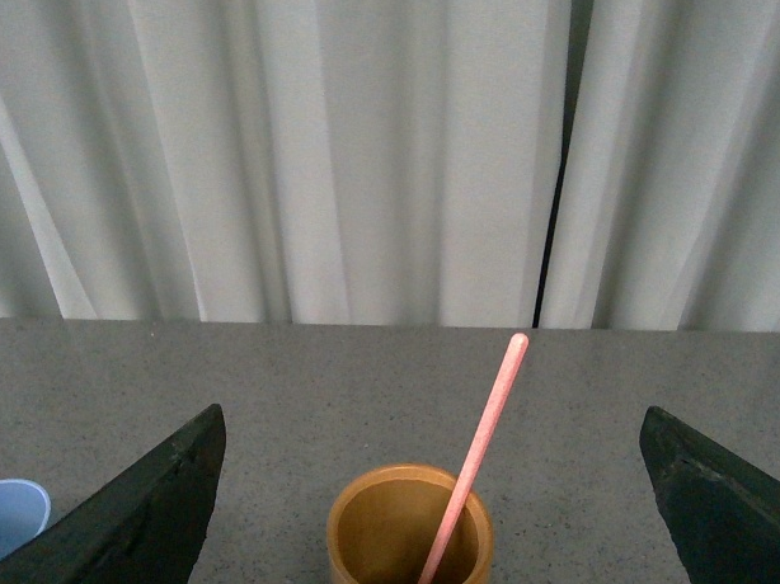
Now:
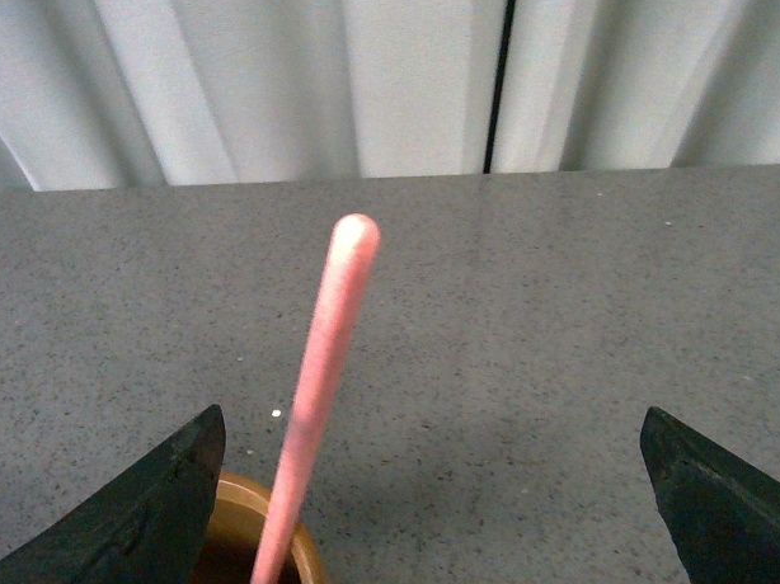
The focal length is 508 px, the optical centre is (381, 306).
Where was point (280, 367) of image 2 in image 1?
[396, 453]
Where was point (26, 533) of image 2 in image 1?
[233, 547]
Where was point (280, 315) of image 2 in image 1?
[391, 418]
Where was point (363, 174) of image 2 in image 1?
[443, 324]
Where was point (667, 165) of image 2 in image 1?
[674, 329]
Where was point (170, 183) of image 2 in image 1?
[300, 322]
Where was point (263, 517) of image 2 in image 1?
[451, 491]
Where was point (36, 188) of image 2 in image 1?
[203, 319]
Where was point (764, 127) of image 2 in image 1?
[747, 304]
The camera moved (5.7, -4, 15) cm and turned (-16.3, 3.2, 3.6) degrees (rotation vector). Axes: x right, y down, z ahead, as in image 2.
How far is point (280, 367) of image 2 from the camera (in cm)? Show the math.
Match in image 1: (396, 453)
Lens distortion: small
With the camera's turn undone = (396, 453) rotated by (16.3, -3.2, -3.6) degrees = (372, 304)
Parallax in x = 372 - 280 = 92 px
Pixels from centre = 372 - 381 = -9 px
Depth = (focal length * move right - pixels from centre * move ahead) / parallax = (508 * 5.7 - (-9) * 15) / 92 = (2895.6 - (-135)) / 92 = 3030.6 / 92 = 32.9 cm
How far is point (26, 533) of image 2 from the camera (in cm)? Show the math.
Match in image 1: (233, 547)
Lens distortion: small
With the camera's turn undone = (233, 547) rotated by (16.3, -3.2, -3.6) degrees = (226, 398)
Parallax in x = 226 - 26 = 200 px
Pixels from centre = 226 - 381 = -155 px
Depth = (focal length * move right - pixels from centre * move ahead) / parallax = (508 * 5.7 - (-155) * 15) / 200 = (2895.6 - (-2325)) / 200 = 5220.6 / 200 = 26.1 cm
